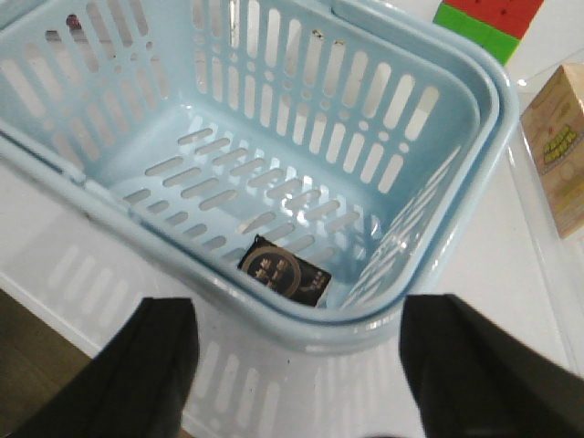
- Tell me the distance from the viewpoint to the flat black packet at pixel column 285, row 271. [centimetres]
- 37.0 cm.
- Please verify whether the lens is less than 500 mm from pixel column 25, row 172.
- Yes.
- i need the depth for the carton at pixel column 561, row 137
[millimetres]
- 436 mm.
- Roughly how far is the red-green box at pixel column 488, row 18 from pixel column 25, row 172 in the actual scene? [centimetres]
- 43.8 cm.
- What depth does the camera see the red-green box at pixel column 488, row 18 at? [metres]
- 0.454 m.
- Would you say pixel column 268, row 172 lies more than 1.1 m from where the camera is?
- No.
